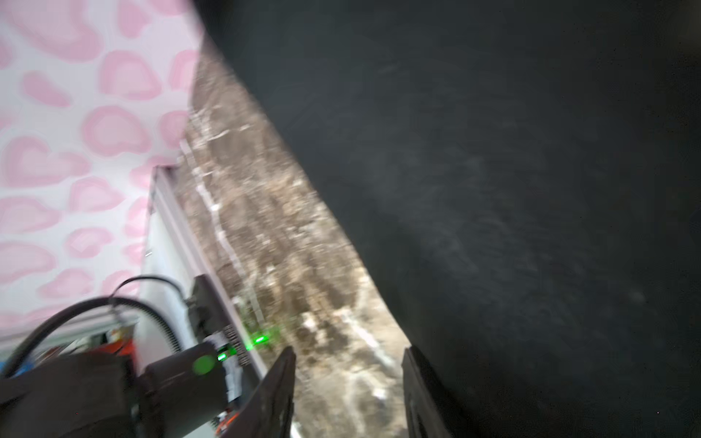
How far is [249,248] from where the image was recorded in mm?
230

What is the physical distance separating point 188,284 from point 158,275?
5.07 inches

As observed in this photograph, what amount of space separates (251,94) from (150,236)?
347 millimetres

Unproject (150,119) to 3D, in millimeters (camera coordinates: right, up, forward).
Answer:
(-287, 135, 355)

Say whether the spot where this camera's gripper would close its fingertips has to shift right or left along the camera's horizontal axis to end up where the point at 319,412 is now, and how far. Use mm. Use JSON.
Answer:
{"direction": "left", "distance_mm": 21}

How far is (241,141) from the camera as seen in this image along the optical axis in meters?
0.230

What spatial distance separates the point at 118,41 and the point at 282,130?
28.3 cm

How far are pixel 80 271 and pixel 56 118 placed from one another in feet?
0.789

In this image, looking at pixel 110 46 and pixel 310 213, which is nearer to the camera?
pixel 310 213

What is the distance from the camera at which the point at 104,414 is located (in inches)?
6.14

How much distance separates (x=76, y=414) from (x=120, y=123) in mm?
333

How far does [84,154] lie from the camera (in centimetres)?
33.1

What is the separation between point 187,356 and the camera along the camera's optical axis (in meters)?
0.217

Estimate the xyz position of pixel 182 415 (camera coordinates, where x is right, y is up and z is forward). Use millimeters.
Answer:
(-130, -143, 192)

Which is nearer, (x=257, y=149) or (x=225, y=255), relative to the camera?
(x=257, y=149)

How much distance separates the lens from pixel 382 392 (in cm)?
14.4

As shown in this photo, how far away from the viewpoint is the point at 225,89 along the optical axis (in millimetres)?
245

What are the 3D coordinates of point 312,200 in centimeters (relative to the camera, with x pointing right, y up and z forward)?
(-2.5, 1.3, 17.3)

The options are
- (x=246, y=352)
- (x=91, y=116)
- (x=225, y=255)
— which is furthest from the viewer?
(x=91, y=116)

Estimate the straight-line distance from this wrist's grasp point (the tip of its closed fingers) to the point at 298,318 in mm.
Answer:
102

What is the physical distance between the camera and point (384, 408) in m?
0.143

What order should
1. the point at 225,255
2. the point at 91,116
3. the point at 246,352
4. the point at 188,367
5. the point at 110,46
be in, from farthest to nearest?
the point at 91,116
the point at 110,46
the point at 225,255
the point at 246,352
the point at 188,367

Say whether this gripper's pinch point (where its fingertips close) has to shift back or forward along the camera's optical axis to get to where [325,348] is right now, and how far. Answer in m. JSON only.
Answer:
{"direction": "forward", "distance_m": 0.076}

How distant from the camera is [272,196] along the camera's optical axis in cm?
20.3

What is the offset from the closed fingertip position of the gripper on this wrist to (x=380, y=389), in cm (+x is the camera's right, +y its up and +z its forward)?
(1.8, -4.2, 4.9)

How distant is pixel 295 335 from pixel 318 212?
9.4 cm
